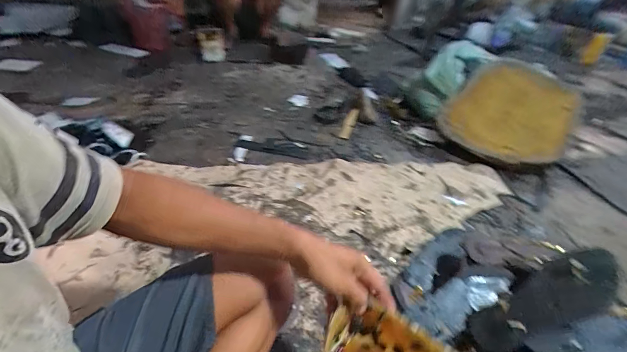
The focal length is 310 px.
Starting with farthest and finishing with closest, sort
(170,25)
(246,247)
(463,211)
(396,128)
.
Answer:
(170,25) > (396,128) > (463,211) > (246,247)

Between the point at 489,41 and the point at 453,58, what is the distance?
1134 millimetres

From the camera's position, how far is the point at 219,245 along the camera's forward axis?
38.0 centimetres

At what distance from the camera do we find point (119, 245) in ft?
2.448

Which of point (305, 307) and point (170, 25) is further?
point (170, 25)

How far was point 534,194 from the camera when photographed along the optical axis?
3.488 feet

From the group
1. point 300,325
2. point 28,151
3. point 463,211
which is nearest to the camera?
point 28,151

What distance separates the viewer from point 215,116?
52.63 inches

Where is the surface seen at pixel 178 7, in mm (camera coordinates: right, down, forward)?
(-982, -1226, 2255)

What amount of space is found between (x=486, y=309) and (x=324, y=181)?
0.585m

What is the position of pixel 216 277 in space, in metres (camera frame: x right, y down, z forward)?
(-0.132, 0.139, 0.422)

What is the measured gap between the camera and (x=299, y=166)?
1.062 m

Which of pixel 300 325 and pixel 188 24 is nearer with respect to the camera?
pixel 300 325

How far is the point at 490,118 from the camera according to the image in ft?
3.793

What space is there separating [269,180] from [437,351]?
0.701 metres

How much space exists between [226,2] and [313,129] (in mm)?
1795

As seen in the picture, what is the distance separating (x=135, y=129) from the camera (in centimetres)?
113.8

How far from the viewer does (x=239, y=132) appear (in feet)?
4.148

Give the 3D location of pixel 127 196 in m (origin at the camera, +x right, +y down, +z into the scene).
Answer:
(-0.210, 0.023, 0.350)

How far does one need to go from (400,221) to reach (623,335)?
0.493 m

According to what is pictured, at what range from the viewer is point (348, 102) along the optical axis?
153.4cm

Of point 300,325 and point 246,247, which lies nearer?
point 246,247

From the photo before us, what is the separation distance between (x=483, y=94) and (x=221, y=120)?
1030 millimetres
